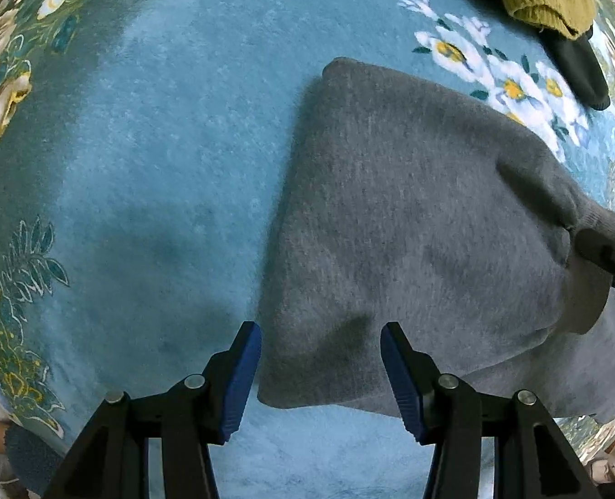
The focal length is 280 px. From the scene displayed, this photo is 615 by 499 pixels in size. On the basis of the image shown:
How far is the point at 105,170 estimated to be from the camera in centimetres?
11.8

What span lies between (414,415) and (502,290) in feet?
0.309

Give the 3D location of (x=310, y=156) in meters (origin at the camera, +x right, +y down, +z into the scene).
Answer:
(0.001, -0.041, 0.120)

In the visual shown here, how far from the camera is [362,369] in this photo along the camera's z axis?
4.71 inches

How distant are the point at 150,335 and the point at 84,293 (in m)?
0.050

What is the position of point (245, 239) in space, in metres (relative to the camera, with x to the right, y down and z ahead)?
(-0.029, -0.005, 0.128)

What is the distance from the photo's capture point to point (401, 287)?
0.119 meters

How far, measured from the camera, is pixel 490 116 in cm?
11.5

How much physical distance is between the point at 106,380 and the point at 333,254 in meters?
0.159

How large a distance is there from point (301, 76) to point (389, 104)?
1.82 inches

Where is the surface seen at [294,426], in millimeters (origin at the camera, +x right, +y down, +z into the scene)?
(-9, 102, 139)

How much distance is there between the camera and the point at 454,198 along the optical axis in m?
0.118

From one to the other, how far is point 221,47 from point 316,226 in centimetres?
11.1

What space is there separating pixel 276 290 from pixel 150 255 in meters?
0.066

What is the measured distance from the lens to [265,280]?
130mm

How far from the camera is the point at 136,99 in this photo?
0.378 ft

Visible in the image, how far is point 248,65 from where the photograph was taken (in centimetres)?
11.9

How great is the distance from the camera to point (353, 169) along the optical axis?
0.116 meters
